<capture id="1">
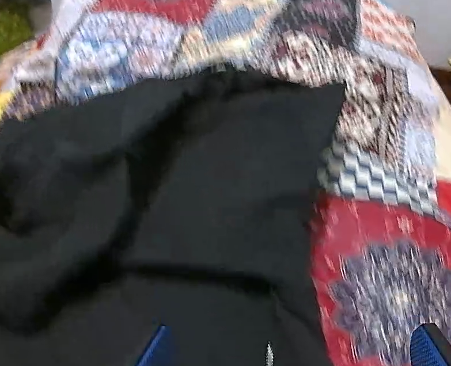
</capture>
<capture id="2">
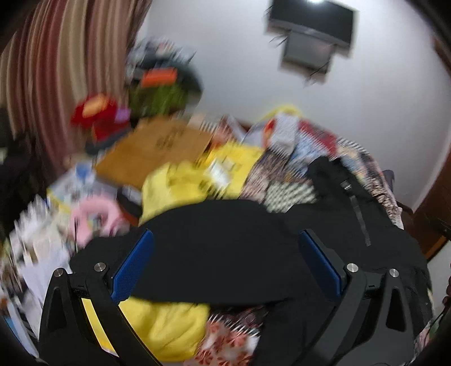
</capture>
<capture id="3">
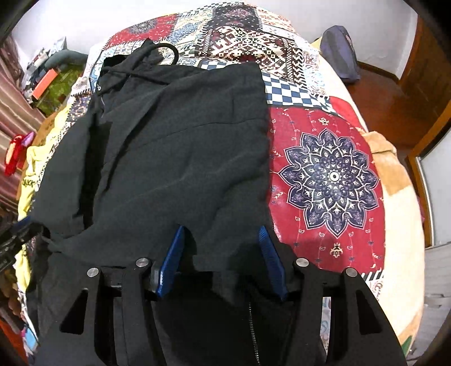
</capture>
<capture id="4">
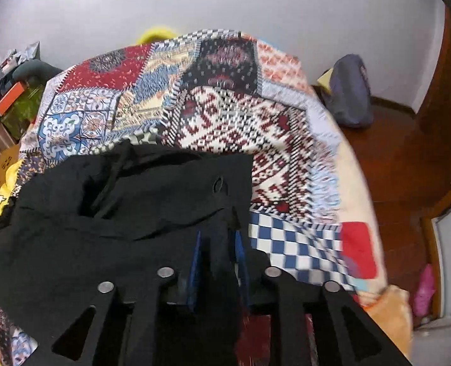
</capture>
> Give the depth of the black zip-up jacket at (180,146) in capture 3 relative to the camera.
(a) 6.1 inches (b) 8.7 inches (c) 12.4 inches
a
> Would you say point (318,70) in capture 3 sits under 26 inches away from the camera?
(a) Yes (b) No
a
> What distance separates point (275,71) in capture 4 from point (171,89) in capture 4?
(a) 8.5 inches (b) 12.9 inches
a
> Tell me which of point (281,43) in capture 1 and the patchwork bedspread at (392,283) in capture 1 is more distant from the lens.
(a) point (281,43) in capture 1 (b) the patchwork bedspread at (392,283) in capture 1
a
